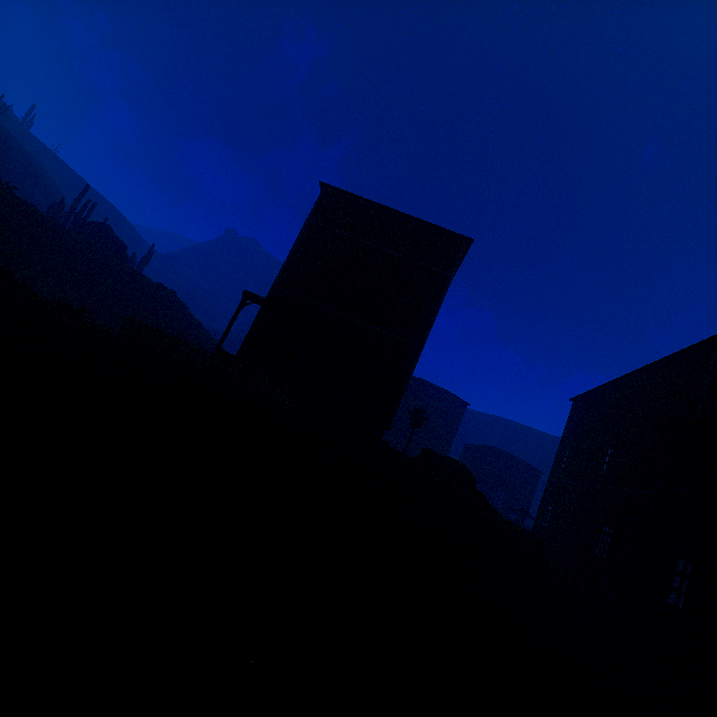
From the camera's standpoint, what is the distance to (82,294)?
81.2ft

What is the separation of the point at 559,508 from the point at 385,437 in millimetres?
23090

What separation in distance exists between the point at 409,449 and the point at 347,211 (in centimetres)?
3144

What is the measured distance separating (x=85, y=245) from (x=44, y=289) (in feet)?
27.7

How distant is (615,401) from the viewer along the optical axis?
19797 millimetres

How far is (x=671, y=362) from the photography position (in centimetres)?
1583

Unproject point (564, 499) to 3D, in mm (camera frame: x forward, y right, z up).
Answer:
(21484, 12320, -8426)

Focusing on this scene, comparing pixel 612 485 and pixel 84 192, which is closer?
pixel 612 485

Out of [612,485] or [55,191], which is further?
[55,191]

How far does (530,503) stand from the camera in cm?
4431

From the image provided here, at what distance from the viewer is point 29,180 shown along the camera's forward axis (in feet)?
155

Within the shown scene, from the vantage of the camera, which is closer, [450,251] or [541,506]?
[450,251]

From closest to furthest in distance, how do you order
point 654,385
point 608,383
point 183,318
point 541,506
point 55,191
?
point 654,385
point 608,383
point 541,506
point 183,318
point 55,191

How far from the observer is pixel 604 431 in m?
19.7

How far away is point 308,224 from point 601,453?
19.6 meters

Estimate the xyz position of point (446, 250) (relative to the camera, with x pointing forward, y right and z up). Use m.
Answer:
(18.08, 4.43, 5.45)

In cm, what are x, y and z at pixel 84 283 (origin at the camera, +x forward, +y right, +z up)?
(2548, -1947, 530)

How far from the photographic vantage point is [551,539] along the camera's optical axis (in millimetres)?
21016

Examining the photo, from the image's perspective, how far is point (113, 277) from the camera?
28641 millimetres

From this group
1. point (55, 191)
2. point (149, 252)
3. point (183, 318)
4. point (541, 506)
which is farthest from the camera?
point (55, 191)

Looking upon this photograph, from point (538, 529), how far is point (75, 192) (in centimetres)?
9806

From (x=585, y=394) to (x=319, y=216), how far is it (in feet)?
68.9

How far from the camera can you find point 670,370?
1569 cm
